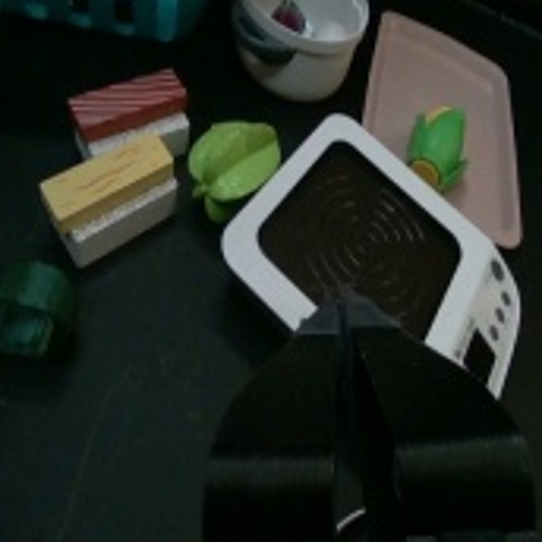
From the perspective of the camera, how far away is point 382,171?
36.4 cm

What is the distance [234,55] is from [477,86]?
274 mm

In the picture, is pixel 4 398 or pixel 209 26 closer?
pixel 4 398

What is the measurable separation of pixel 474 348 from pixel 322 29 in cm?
27.8

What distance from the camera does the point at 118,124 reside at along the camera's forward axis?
33.9 centimetres

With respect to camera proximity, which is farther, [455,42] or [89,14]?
[455,42]

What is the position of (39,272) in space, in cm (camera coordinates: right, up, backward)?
(-12.0, 0.0, -26.8)

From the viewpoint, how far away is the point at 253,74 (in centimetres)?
42.6

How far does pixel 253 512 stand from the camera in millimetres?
73

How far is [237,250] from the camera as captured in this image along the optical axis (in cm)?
29.9

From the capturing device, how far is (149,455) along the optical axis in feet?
0.892

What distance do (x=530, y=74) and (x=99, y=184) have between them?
0.518m

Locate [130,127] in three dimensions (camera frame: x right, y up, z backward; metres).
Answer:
(-0.096, 0.075, -0.347)

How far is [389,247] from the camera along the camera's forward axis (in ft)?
1.084

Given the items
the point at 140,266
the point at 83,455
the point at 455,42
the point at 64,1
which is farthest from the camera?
the point at 455,42

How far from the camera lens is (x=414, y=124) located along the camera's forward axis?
0.465 meters

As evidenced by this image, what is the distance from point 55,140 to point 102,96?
0.145ft

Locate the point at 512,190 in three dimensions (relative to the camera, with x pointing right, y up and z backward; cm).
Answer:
(22.5, 5.6, -44.0)

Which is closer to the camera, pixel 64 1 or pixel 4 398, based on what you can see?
pixel 4 398

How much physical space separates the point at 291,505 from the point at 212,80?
1.265 feet

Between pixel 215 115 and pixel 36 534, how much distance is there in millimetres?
256

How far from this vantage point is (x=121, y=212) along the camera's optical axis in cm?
31.3

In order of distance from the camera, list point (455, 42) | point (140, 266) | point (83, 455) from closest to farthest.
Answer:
point (83, 455), point (140, 266), point (455, 42)
